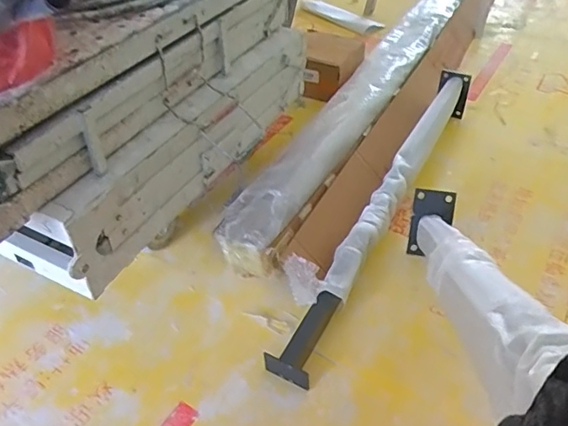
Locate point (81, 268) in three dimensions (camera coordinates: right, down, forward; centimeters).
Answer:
(-29.0, 7.9, 71.6)

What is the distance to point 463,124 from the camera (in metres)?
1.479

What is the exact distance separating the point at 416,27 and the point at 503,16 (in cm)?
46.5

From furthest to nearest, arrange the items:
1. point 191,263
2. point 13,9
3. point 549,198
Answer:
point 549,198 > point 191,263 > point 13,9

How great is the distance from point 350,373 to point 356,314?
0.125 metres

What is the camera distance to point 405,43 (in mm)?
1677

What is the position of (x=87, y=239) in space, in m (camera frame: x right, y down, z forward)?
(-0.281, 0.038, 0.714)

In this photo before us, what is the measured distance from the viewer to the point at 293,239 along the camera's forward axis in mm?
1055

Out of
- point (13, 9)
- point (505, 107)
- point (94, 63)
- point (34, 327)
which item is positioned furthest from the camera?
point (505, 107)

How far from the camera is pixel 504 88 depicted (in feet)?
5.353

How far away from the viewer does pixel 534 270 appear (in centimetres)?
105.7

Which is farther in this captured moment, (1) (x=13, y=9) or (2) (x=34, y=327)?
(2) (x=34, y=327)

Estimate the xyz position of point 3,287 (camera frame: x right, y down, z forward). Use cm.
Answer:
(-58.6, 15.6, 103.9)

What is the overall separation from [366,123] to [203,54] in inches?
23.04

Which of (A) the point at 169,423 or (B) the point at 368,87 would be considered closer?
(A) the point at 169,423

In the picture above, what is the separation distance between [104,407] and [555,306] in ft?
2.899

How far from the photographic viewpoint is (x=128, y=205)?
77.8cm

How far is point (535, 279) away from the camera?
3.435ft

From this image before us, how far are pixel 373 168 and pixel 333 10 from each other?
0.919m

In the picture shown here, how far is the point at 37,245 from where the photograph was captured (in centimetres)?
82.8

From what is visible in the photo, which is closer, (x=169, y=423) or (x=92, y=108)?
(x=92, y=108)

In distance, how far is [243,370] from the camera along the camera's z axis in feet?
3.045

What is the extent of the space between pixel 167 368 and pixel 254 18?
0.694m
